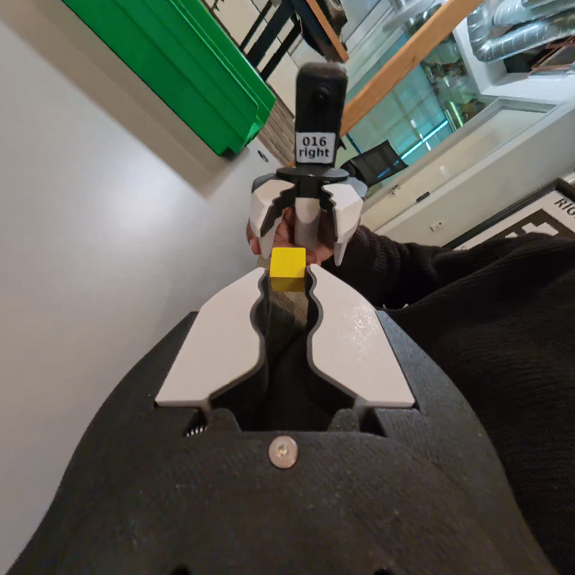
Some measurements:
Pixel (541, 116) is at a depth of 241.0 centimeters.
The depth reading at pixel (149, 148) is 28.3 centimeters.
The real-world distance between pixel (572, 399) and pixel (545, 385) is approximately 1.5 centimeters.
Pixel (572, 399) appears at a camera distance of 17.1 centimeters.
